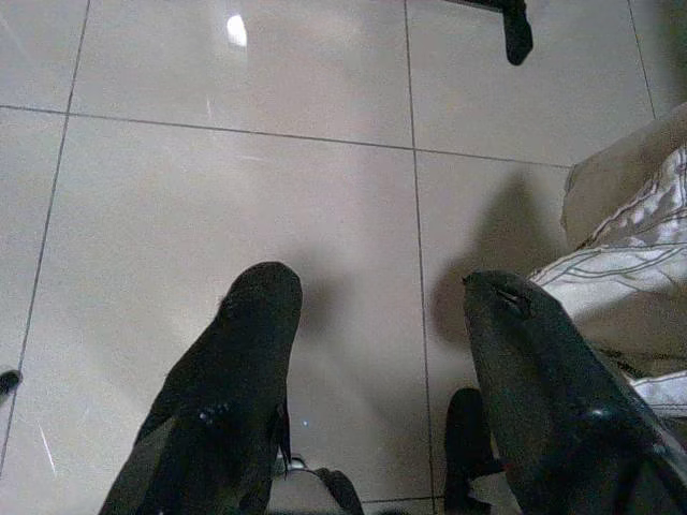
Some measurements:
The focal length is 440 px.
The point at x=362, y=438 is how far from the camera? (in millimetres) 632 millimetres.
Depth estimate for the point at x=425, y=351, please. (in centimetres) 67.8 centimetres.
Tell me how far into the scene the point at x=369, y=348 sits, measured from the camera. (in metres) 0.664 metres.
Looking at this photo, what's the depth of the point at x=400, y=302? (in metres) 0.691 metres.
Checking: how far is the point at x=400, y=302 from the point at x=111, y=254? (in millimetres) 440 millimetres.
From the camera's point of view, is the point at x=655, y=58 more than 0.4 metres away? Yes.
